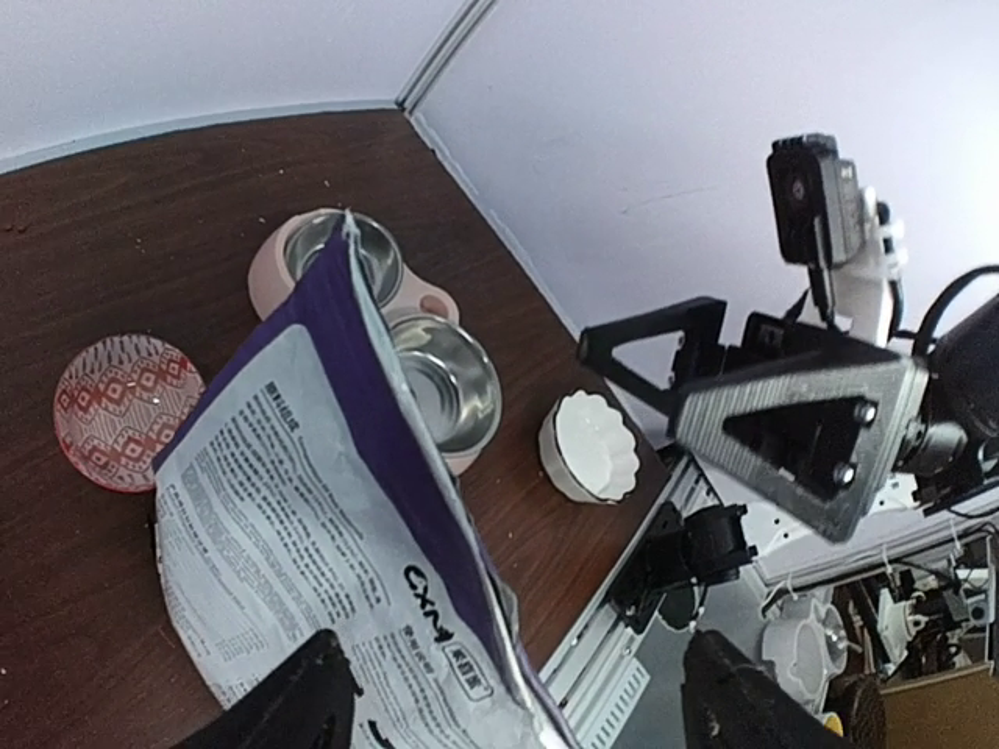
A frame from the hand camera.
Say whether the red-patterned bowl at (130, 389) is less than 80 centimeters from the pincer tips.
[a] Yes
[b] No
a

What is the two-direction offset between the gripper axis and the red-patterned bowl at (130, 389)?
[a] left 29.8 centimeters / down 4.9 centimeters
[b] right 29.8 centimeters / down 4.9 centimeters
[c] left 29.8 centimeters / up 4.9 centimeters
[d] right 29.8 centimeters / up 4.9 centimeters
a

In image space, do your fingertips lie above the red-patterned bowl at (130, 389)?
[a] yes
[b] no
b

